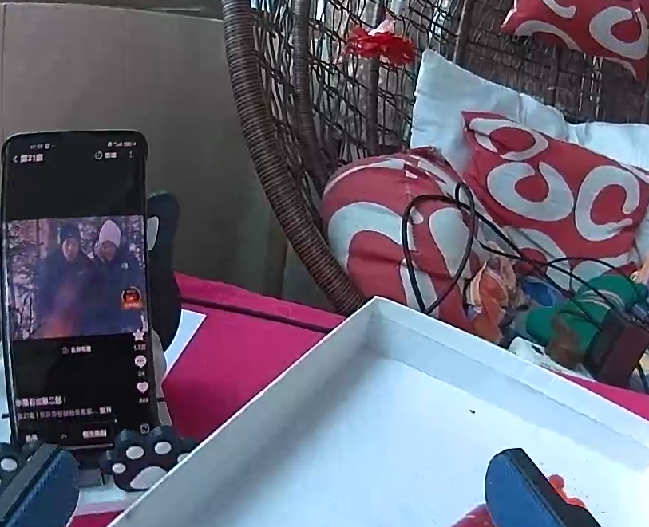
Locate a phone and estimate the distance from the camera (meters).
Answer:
(77, 283), 0.206 meters

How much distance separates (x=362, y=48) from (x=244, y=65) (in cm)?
22.0

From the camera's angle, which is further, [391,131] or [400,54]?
[391,131]

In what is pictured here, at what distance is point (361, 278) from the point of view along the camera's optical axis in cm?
41.7

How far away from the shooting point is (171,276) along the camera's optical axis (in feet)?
0.854

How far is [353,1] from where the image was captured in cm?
64.8

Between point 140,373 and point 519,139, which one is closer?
point 140,373

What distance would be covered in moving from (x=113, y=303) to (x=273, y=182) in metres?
0.209

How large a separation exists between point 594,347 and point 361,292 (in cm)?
23.4

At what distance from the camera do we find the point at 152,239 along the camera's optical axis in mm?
243

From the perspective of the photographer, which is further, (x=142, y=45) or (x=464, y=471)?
(x=142, y=45)

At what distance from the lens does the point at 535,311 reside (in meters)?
0.538

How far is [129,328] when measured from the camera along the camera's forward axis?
8.41 inches

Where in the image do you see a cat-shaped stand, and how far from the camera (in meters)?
(143,463), 0.192 meters

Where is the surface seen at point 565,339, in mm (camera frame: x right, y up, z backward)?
(224, -64, -412)

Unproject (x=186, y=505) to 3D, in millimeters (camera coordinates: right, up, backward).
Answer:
(-62, -109, -197)

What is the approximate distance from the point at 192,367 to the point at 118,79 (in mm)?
359

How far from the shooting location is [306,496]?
0.233 metres

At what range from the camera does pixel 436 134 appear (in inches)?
30.56
